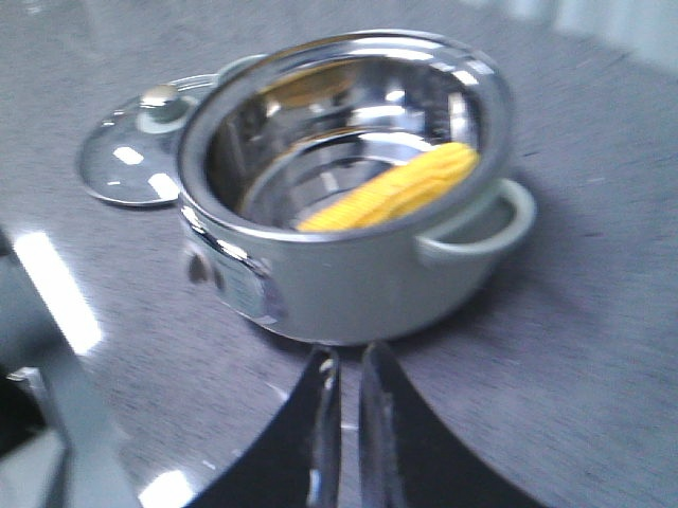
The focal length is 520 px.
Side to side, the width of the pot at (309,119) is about 20.7 centimetres.
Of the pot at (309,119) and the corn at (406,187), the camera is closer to the corn.
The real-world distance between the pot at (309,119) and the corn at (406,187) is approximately 13.5 centimetres.
